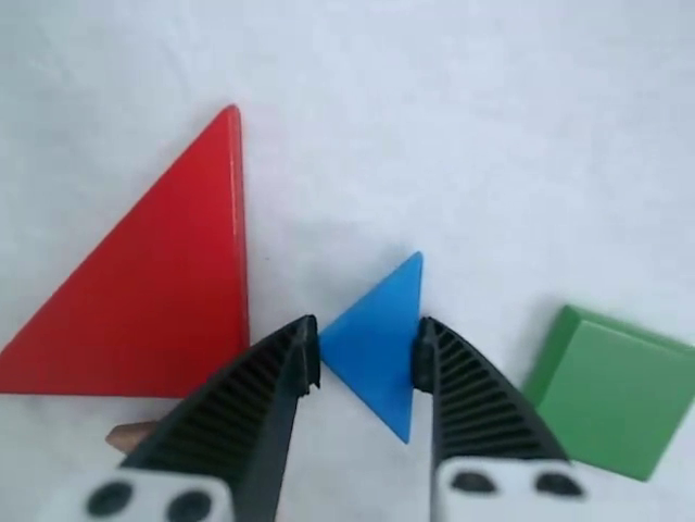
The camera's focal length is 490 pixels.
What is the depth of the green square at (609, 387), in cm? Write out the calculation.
Real span ≈ 3.7 cm
Endpoints: (584, 463), (631, 325)
Span in the image = √((631 - 584)² + (463 - 325)²) = 146 px
Depth = focal length · real span / span in the image = 490 · 3.7 / 146 = 12.4 cm
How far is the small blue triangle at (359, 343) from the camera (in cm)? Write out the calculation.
Real span ≈ 2.1 cm
Endpoints: (320, 340), (411, 347)
Span in the image = √((411 - 320)² + (347 - 340)²) = 91 px
Depth = focal length · real span / span in the image = 490 · 2.1 / 91 = 11.3 cm
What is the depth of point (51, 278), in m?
0.128
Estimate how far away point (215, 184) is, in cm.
11.1
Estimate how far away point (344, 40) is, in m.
0.108
